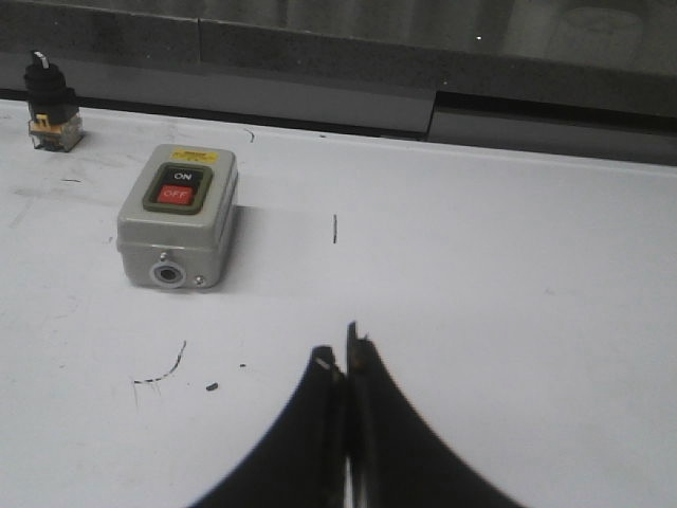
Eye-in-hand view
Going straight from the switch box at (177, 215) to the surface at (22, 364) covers one hundred nine millimetres.
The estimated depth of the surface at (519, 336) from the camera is three hundred twenty-five millimetres.
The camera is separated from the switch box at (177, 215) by three hundred one millimetres.
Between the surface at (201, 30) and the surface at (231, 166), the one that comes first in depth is the surface at (231, 166).
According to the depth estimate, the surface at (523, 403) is two hundred eighty-four millimetres from the camera.
